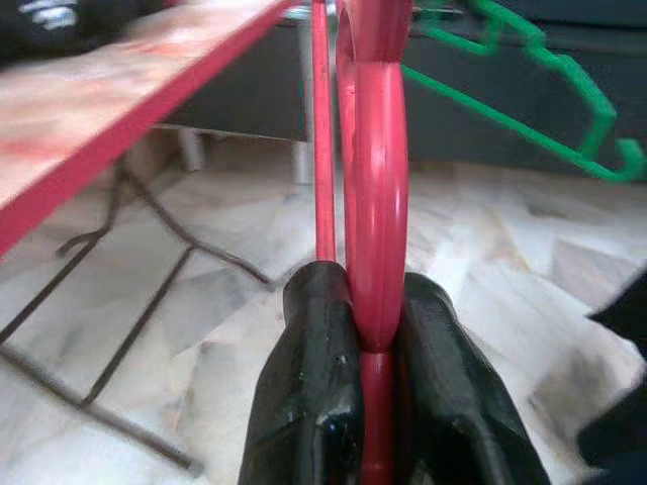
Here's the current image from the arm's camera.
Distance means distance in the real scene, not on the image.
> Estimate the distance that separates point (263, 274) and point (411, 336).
38.9 in
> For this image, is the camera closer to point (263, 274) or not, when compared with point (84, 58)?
Nope
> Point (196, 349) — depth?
36.8 in
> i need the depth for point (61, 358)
36.1 in
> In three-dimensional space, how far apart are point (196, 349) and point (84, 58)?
28.9 in
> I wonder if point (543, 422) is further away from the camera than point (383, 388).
Yep
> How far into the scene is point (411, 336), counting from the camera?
2.7 in
